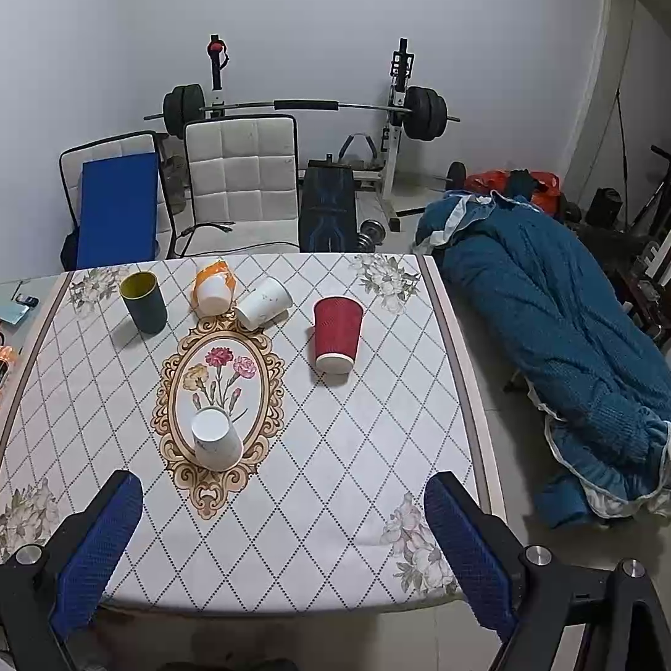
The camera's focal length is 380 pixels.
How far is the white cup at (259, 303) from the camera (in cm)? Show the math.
True size: about 10.1 cm
Opposite edges: (237, 319), (285, 287)
Size in the image = sqrt((285 - 237)^2 + (319 - 287)^2) = 58 px
Depth = focal length * true size / size in the image = 380 * 10.1 / 58 = 66.2 cm
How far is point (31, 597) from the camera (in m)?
0.059
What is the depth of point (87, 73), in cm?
111.9
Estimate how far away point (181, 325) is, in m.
0.711
